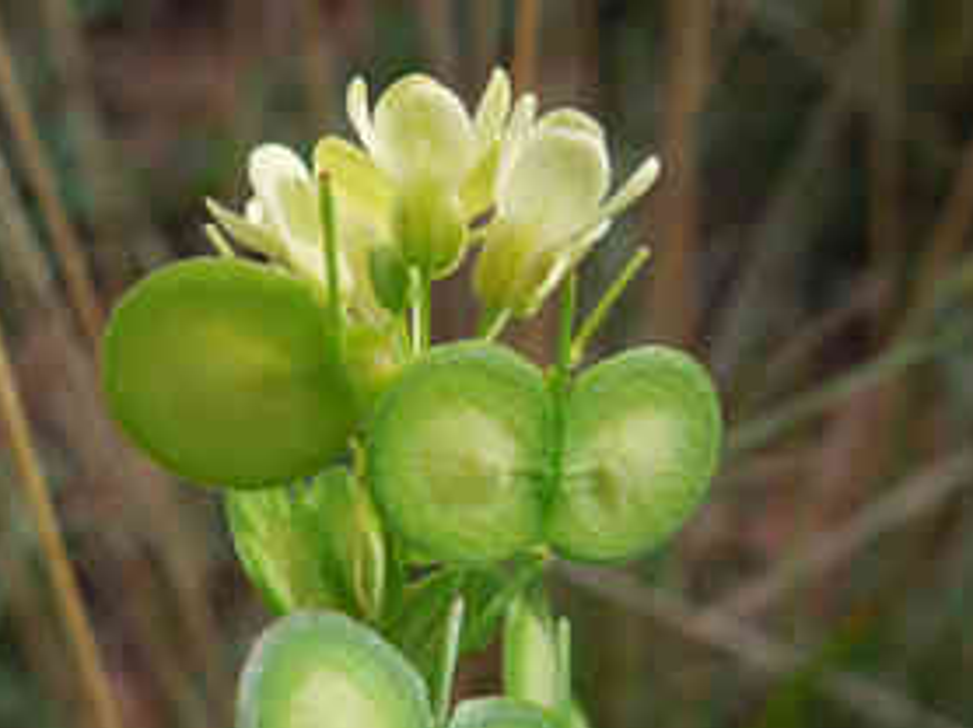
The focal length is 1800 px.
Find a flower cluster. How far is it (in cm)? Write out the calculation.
Position in the image: (439, 197)
Edge pixels: (211, 211), (656, 176)
Size in pixels = √((656 - 211)² + (211 - 176)²) = 446 px
True size ≈ 1.2 cm
Depth = focal length · true size / size in pixels = 1800 · 1.2 / 446 = 4.8 cm
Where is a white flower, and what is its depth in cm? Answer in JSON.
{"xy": [547, 204], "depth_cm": 4.8}
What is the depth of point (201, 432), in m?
0.044
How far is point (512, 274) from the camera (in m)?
0.050
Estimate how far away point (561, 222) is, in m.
0.048
